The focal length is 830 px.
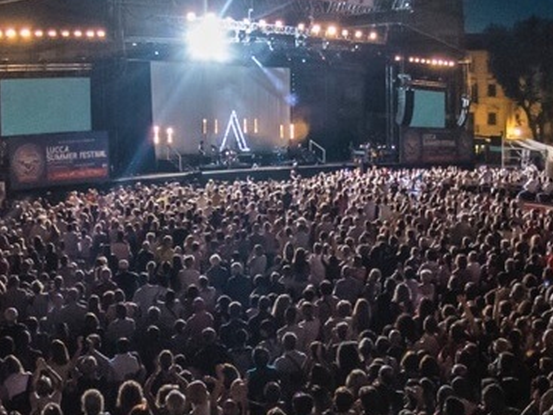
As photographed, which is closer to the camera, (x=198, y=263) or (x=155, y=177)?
(x=198, y=263)

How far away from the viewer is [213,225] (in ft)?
49.2

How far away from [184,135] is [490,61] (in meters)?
25.9

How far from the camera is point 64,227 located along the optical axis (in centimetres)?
1465

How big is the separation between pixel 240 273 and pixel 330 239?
8.90 feet

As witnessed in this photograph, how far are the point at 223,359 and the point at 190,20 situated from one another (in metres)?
17.1

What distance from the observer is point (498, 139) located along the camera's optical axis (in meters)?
49.4

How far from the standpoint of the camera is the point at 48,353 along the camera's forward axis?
8030 millimetres

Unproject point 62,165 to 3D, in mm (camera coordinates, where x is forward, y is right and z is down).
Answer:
(22903, -5949, -1180)

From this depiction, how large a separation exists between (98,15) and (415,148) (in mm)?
12143

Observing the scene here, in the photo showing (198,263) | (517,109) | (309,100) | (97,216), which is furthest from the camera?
(517,109)

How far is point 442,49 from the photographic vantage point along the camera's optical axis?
37.5 m

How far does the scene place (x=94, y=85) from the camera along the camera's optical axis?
2552 centimetres

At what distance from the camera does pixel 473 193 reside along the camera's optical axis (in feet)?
71.2

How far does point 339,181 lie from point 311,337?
44.6 ft

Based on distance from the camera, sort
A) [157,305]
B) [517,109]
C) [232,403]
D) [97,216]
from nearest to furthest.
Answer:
[232,403]
[157,305]
[97,216]
[517,109]

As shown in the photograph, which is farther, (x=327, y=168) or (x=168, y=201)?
(x=327, y=168)

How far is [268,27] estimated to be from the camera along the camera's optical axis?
24.8 meters

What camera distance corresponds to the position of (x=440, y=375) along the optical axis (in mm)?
7613

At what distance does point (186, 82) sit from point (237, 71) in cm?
225

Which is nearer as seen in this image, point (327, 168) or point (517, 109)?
point (327, 168)

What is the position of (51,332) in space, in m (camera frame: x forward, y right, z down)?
(8.76, -2.38, 1.32)

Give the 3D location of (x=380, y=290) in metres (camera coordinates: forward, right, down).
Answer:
(10.50, 1.31, 1.04)
